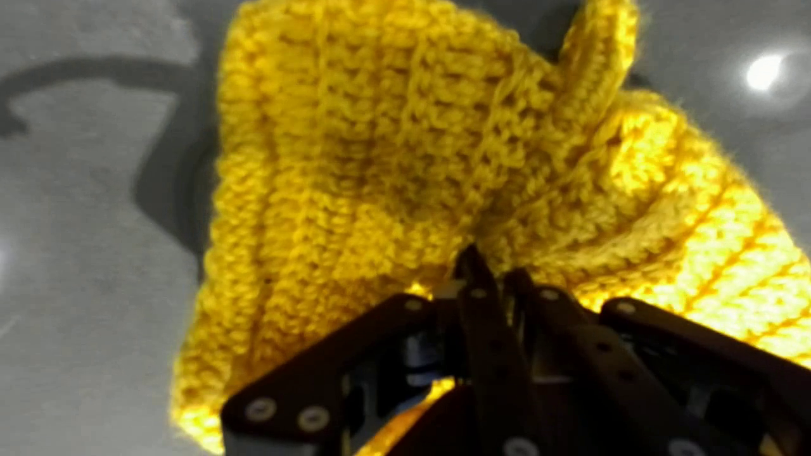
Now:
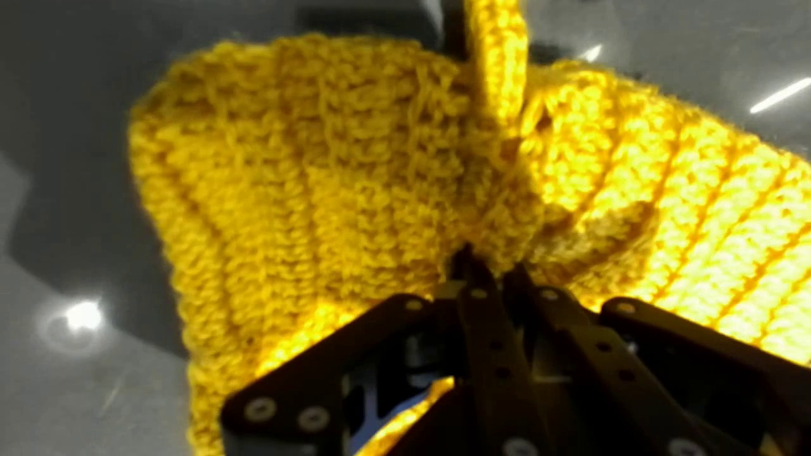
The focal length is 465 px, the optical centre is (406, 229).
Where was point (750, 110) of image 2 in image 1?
hidden
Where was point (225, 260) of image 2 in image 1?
moved
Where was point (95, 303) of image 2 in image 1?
out of view
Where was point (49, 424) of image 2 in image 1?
out of view
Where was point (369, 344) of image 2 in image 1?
on the gripper
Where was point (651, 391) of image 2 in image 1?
on the gripper
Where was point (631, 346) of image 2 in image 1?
on the gripper
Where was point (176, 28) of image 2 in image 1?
out of view
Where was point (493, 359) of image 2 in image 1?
on the gripper
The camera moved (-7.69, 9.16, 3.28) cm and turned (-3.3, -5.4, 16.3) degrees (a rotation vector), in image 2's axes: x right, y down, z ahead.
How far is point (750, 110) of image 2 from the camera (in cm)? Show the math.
Same point in image 1: hidden, so can't triangulate
Depth by eye: about 16.5 cm
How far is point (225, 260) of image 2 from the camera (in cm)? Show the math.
Same point in image 1: it moved, so can't triangulate
Depth by eye: about 14.5 cm
